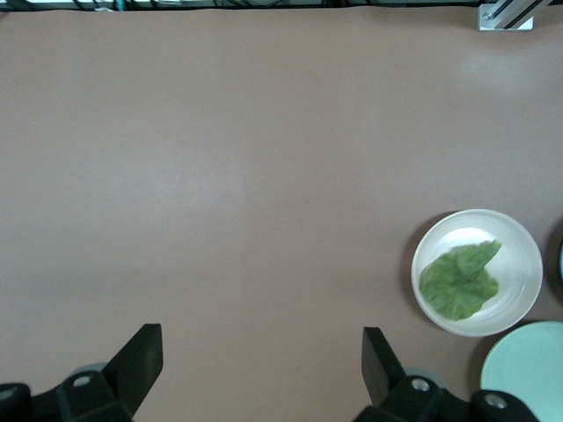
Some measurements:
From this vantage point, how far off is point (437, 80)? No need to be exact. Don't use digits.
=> fifty-five centimetres
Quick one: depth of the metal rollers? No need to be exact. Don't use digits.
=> not visible
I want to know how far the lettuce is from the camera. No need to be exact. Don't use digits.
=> fifty-four centimetres
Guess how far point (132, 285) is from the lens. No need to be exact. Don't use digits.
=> fifty-eight centimetres
